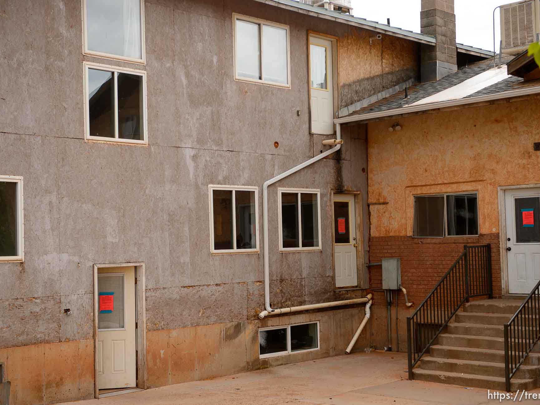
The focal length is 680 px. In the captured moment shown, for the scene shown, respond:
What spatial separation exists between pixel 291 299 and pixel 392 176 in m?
3.61

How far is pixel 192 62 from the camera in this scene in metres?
12.2

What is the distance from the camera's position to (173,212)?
11.8 metres

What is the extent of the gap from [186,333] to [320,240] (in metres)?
3.81

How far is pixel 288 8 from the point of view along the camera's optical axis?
12.6 metres

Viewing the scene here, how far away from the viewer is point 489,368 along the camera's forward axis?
10592 mm

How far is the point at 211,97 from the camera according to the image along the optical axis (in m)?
12.5

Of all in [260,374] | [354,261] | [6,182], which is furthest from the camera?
[354,261]

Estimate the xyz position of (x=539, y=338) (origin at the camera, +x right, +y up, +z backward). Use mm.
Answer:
(4335, -2190, -10830)

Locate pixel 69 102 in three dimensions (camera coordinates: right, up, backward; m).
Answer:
(-3.13, 1.56, -10.61)

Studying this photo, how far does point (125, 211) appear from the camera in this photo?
36.7ft

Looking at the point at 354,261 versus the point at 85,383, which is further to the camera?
the point at 354,261

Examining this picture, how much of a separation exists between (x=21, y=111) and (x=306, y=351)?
7248 millimetres

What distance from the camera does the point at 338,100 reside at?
14.7 meters

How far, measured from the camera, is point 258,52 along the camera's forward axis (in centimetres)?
1328

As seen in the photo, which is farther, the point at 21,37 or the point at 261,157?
the point at 261,157

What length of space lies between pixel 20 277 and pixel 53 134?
221cm

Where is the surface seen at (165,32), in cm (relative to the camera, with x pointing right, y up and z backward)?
(-182, 296, -1182)

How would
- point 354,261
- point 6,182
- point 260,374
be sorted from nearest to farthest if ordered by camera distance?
point 6,182
point 260,374
point 354,261

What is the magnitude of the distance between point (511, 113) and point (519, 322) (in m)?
4.23

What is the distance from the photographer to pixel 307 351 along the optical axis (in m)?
13.8

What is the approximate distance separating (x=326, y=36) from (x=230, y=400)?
8.00m
